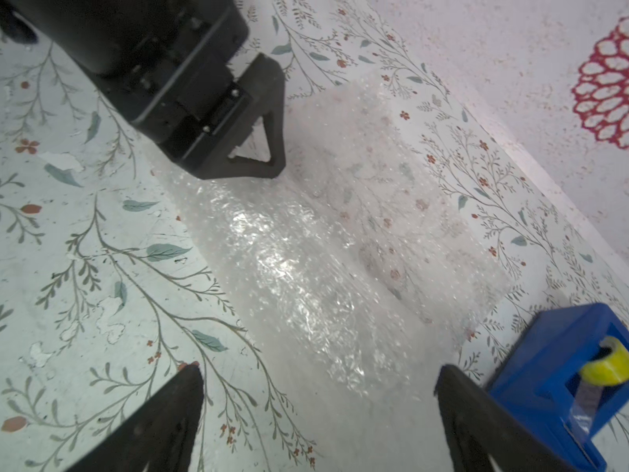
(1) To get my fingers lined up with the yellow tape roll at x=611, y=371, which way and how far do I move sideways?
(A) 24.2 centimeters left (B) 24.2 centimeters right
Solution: B
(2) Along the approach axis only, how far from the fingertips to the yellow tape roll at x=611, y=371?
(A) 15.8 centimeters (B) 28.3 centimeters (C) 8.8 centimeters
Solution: C
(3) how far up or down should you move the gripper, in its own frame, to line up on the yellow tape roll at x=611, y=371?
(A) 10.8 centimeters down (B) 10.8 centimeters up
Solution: A
